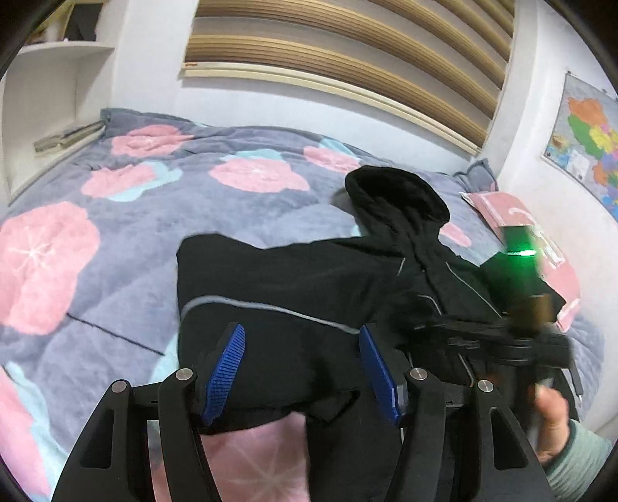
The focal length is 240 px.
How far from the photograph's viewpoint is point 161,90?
21.58 inches

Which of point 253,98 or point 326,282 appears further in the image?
point 253,98

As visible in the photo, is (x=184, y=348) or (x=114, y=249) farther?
(x=114, y=249)

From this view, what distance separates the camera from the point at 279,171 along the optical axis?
547 mm

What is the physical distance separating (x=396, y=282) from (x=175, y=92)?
881 millimetres

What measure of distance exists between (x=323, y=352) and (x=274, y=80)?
803 mm

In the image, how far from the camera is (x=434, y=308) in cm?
29.6

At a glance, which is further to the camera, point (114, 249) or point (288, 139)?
point (288, 139)

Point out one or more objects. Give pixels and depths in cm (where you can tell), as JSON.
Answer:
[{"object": "flowered bedspread", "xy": [116, 216], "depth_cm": 29.1}, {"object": "map", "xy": [587, 135]}, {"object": "pink pillow", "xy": [564, 282]}, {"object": "slatted headboard", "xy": [348, 66], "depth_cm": 60.1}, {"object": "large black hooded jacket", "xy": [309, 286], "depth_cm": 24.7}]

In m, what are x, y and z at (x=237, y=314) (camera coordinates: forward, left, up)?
(0.202, 0.059, -0.045)

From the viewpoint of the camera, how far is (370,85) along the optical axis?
2.163 ft

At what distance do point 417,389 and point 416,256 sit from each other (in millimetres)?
375

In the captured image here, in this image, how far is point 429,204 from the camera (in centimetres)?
50.8

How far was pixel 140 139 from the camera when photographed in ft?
1.757

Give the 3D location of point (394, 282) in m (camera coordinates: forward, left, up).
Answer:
(0.311, -0.124, -0.025)

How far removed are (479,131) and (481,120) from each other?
0.063 meters

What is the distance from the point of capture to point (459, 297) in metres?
0.342

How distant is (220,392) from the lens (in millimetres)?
75
